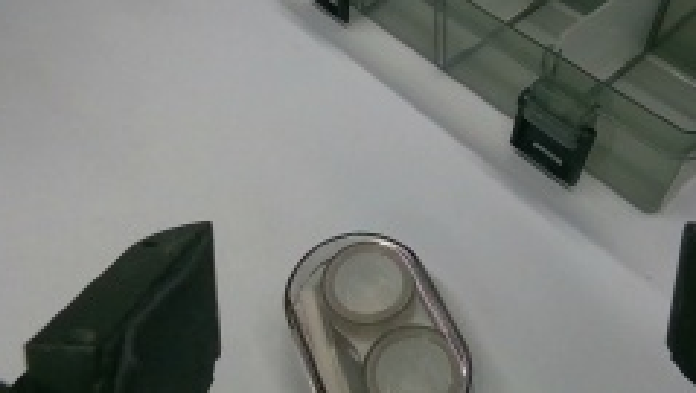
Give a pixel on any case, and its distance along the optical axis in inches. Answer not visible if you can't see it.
column 377, row 339, 6.5 in
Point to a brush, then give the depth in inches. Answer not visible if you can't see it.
not visible
